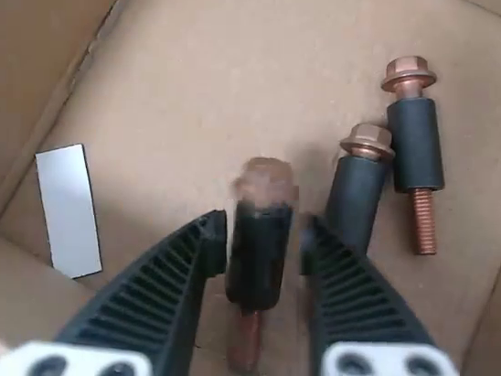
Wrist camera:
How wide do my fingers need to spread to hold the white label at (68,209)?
0.7 inches
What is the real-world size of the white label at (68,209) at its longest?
2.0 inches
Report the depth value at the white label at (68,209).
6.2 inches
